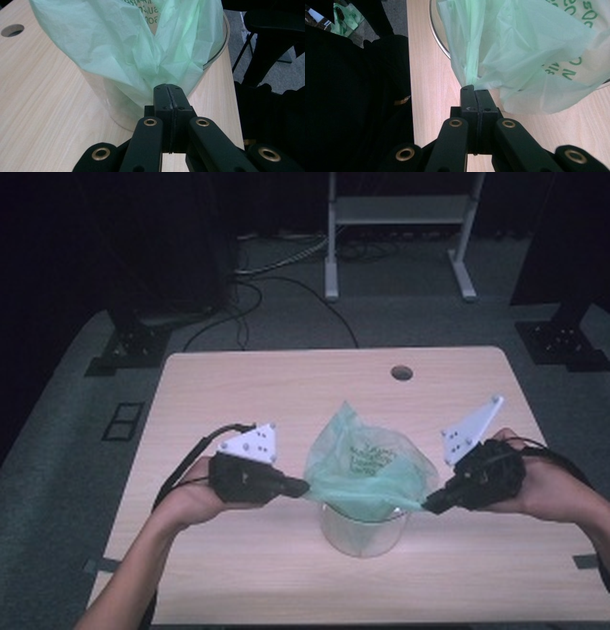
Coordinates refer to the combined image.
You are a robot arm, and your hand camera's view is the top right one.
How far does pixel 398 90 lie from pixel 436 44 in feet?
0.61

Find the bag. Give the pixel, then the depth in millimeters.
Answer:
[527, 54], 129 millimeters

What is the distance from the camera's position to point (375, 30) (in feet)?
1.82

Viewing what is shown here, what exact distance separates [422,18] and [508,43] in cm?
24.2

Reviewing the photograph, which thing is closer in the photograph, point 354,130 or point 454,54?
point 454,54

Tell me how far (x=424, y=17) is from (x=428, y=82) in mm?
143

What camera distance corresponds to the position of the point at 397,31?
1131mm

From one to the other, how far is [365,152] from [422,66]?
24.8 cm

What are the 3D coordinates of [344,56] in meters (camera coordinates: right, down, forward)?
(-0.247, -0.065, 0.339)

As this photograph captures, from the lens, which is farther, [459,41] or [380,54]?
[380,54]

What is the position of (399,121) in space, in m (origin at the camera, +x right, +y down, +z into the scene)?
(-0.137, 0.085, 0.371)

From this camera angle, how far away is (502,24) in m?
0.14

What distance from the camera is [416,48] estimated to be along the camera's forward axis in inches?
11.86

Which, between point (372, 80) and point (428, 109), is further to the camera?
point (372, 80)

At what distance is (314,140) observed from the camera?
27.7cm

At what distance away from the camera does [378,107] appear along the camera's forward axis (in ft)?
1.20

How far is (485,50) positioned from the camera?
0.469 ft

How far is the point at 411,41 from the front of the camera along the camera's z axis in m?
0.31
